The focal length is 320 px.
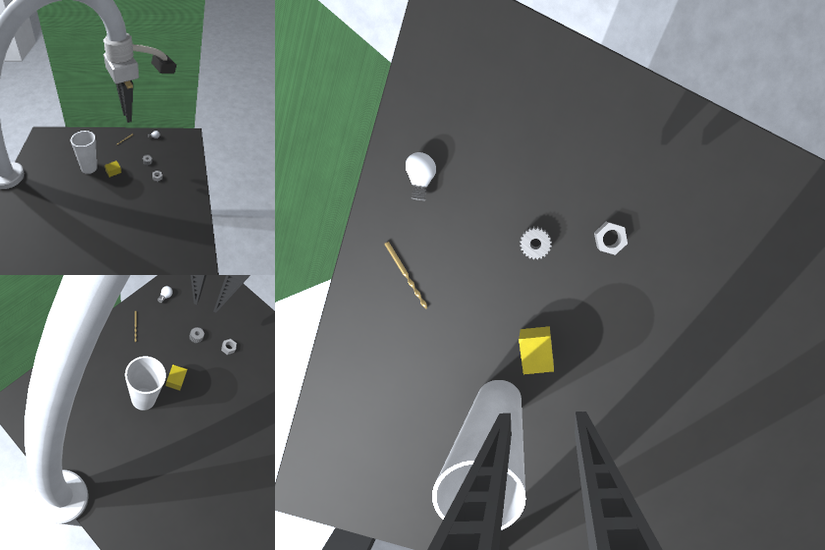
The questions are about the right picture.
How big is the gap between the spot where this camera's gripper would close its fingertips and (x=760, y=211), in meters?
0.28

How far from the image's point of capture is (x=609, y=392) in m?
0.34

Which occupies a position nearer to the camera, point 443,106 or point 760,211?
point 443,106

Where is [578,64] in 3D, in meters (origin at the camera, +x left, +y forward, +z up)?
(-0.024, 0.263, 0.172)

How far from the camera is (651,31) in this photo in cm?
104.4

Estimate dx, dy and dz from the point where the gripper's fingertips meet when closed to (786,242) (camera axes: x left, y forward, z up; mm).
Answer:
(-227, 168, 94)

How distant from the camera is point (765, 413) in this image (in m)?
0.35

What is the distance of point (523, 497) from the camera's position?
23.0 cm

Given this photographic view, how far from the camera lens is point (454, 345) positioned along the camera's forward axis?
32.2cm

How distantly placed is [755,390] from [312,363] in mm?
462

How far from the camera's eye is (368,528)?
37.8 centimetres

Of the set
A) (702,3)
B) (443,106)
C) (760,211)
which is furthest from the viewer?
(702,3)

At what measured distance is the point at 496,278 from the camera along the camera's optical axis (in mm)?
306

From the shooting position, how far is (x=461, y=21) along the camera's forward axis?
9.96 inches

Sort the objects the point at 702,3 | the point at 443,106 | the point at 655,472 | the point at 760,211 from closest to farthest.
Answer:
the point at 443,106, the point at 760,211, the point at 655,472, the point at 702,3

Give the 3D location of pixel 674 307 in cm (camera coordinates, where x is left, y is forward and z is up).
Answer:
(-12.3, 31.8, -3.3)

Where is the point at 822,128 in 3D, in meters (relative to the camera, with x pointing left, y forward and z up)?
(-0.961, 1.132, 0.514)

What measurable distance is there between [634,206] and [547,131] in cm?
10.2

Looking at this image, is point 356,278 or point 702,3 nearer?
point 356,278

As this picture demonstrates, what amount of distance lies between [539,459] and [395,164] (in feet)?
1.10

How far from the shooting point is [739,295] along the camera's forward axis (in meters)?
0.32

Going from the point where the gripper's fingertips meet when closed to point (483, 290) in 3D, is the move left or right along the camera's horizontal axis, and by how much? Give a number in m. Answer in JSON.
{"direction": "left", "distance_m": 0.061}

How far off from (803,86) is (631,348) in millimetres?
1309

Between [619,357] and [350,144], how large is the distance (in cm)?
79.3

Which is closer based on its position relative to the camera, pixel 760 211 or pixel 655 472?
pixel 760 211

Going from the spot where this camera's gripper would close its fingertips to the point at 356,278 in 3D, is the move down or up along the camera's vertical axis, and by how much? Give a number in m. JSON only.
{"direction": "up", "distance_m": 0.060}

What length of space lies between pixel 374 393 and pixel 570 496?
24.9 centimetres
